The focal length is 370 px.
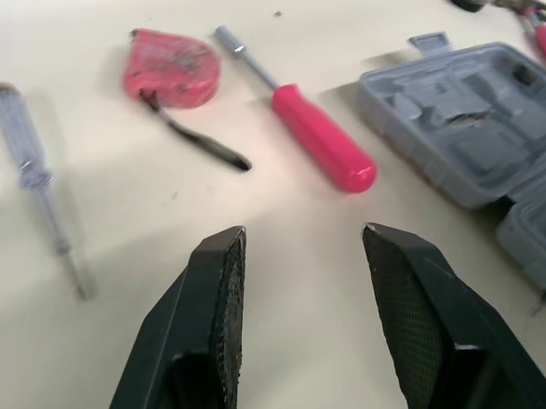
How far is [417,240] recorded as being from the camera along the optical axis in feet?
0.266

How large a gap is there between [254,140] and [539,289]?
169 millimetres

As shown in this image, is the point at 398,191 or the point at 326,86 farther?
the point at 326,86

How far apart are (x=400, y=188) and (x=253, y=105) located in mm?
101

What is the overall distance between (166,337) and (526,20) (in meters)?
0.539

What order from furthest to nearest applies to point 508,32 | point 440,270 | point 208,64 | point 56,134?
1. point 508,32
2. point 208,64
3. point 56,134
4. point 440,270

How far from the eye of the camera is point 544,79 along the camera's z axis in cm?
31.3

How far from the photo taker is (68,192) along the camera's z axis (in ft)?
0.536

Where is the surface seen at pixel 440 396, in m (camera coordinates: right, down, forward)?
(0.029, 0.033, 0.062)

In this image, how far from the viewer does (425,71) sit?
27.9 centimetres

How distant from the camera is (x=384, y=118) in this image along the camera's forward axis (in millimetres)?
233

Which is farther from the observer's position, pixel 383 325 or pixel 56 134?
pixel 56 134

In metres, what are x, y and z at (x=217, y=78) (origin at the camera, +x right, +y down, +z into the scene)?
(-0.034, -0.076, 0.221)

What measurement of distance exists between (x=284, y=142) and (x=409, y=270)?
0.150m

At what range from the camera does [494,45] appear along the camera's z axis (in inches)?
12.77

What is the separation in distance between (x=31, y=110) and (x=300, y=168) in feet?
0.475

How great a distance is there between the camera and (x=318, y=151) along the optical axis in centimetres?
20.5

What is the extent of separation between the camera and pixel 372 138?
0.761 feet

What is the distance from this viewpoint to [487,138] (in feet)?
0.799

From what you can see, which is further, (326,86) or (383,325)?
(326,86)

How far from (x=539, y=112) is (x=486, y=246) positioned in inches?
6.16

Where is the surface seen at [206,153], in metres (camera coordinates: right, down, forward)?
(-0.035, -0.027, 0.196)

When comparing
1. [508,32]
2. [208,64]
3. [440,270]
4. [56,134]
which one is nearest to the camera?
[440,270]
